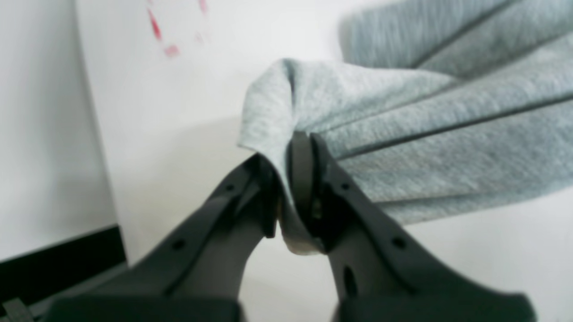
Q1. What's the camera's distance to the spot at pixel (346, 249)? A rough figure will do. Write numbers in words.
A1. three inches

Q2. Which of the spot at pixel (57, 162) and the spot at pixel (138, 73) is at the front, depth-wise?
A2. the spot at pixel (138, 73)

Q3. depth from camera for the spot at pixel (494, 211)
A rough figure will do. Write numbers in words.
A3. eight inches

Q4. How distant is the spot at pixel (57, 162) from the spot at pixel (494, 211)? A rough figure will do. Write numbers in words.
A4. twenty-five inches

Q5. depth of the spot at pixel (151, 48)
A rough figure will do. Write numbers in words.
A5. twelve inches

Q6. Depth of the spot at pixel (47, 293) from the viewer? A rough figure will do. Write numbers in words.
A6. thirty inches

Q7. Checking: how far is the spot at pixel (75, 181) from my camera right now? A rough figure will do. Write numbers in words.
A7. eighteen inches

Q8. Any idea how far the spot at pixel (151, 48) is from the spot at pixel (75, 181)? A rough figure will do. Write numbers in words.
A8. thirteen inches

